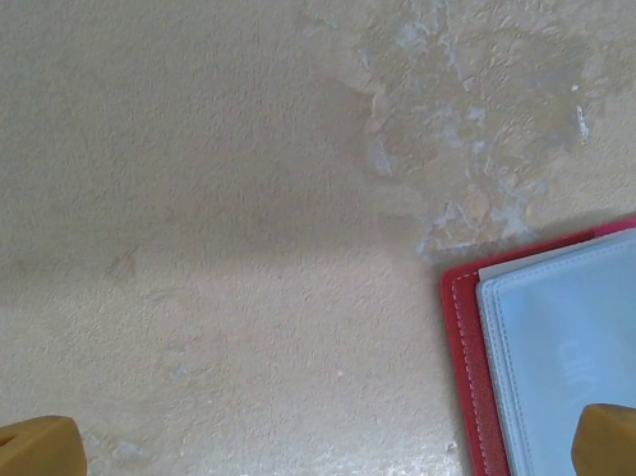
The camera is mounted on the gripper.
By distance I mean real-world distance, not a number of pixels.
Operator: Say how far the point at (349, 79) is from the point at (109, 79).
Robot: They're about 0.070 metres apart.
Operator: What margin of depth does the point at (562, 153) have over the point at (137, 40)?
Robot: Roughly 0.022 metres.
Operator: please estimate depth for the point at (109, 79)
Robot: It's about 0.142 metres away.
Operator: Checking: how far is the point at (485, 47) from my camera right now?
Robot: 0.159 metres or so.
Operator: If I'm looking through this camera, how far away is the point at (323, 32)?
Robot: About 0.151 metres.
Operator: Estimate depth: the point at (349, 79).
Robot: It's about 0.153 metres away.
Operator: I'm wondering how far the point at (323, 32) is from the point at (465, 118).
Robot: approx 0.052 metres
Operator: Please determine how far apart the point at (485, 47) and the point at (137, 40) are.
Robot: Best guess: 0.106 metres.
